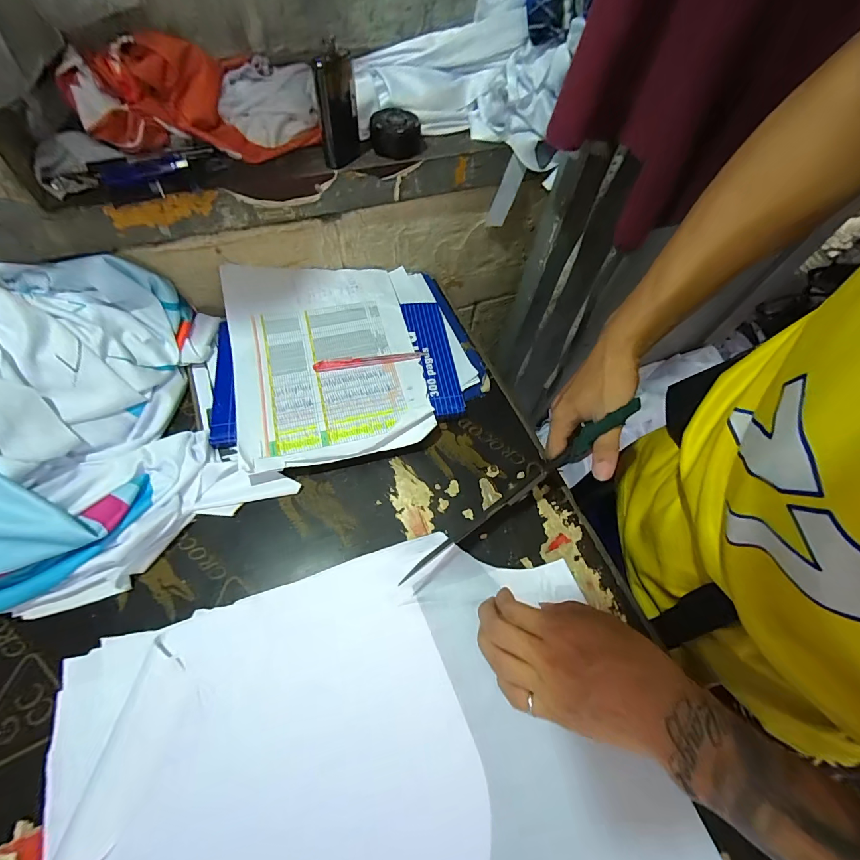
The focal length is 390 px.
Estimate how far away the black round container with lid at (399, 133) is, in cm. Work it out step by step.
Edges: (369, 136), (422, 136)
Actual size ~ 6.1 cm
Size in pixels = 422 - 369 = 53 px
Depth = focal length * actual size / size in pixels = 390 * 6.1 / 53 = 44.9 cm
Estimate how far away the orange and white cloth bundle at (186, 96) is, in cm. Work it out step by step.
Edges: (56, 84), (313, 106)
Actual size ~ 26.2 cm
Size in pixels = sqrt((313 - 56)**2 + (106 - 84)**2) = 258 px
Depth = focal length * actual size / size in pixels = 390 * 26.2 / 258 = 39.6 cm
